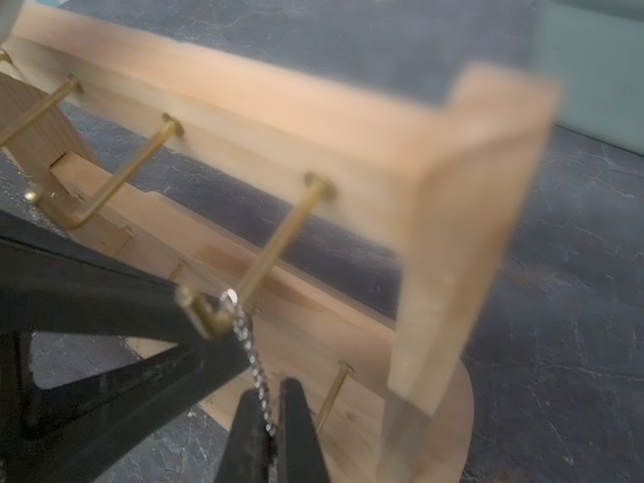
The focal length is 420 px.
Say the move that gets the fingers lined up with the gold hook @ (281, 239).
Slide 0.2 centimetres right and 4.8 centimetres up.
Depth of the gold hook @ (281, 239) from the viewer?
Somewhere near 7.2 centimetres.
